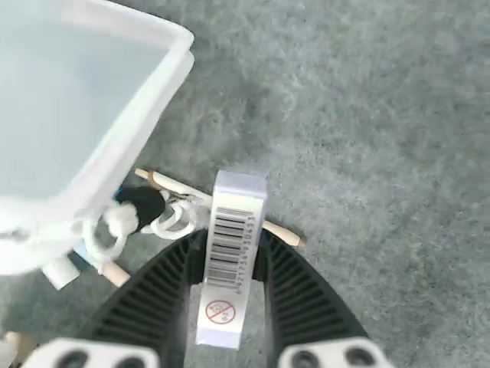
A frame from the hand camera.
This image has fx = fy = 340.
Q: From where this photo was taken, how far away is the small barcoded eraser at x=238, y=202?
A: approximately 110 mm
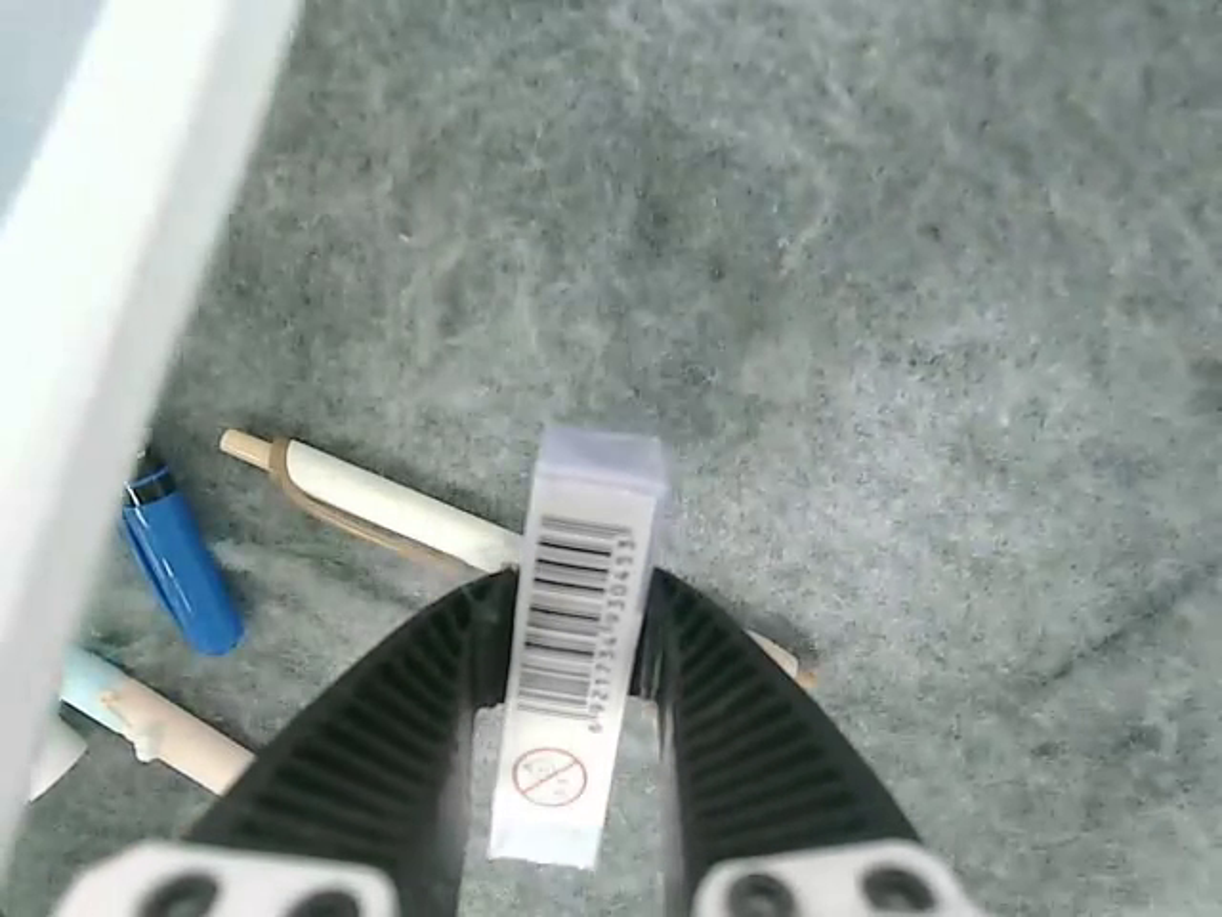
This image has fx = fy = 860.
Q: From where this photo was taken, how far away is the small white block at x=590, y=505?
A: approximately 113 mm
